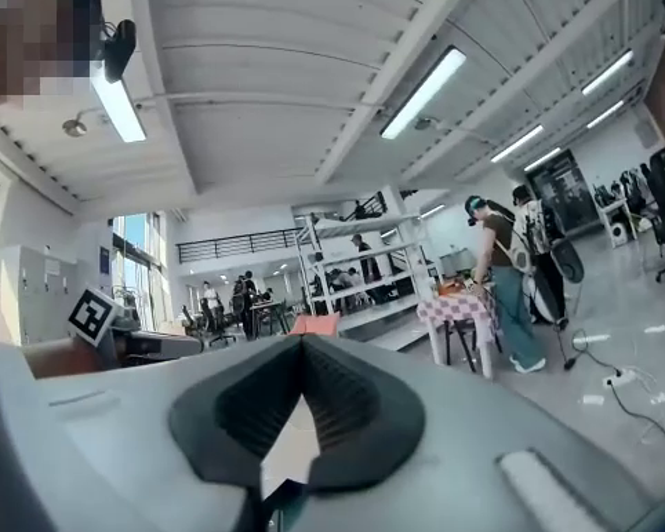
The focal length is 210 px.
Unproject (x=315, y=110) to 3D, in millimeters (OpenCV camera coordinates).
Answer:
(-139, -1598, 1776)

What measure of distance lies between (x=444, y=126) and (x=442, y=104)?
297 mm

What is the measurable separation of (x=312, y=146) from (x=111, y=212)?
2912 mm

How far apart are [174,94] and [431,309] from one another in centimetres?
271.6

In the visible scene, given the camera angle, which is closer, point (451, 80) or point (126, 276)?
point (451, 80)

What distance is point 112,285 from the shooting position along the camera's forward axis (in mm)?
2524

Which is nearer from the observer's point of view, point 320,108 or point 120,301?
point 320,108

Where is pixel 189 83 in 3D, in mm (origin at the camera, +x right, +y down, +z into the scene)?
(-1099, -1419, 1002)

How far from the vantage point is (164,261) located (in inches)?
183.45

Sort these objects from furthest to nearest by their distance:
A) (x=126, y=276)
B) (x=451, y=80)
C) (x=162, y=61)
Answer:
(x=126, y=276) > (x=451, y=80) > (x=162, y=61)

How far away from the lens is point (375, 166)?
331.2 cm

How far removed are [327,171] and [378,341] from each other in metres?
2.553

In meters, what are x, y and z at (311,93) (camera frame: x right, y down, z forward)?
(-0.157, -1.614, 1.530)

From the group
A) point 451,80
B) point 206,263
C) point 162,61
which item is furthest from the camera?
point 206,263

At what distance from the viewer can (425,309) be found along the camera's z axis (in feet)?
6.213

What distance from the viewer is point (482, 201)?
4.933ft

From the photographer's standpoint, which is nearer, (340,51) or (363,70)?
(340,51)

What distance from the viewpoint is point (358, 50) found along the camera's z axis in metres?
1.177

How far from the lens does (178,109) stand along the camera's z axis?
118.6cm

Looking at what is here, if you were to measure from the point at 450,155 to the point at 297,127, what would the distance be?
3.101 meters

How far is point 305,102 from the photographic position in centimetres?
163.2

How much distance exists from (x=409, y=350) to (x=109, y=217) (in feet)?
14.824

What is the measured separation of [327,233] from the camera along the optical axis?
280.8cm
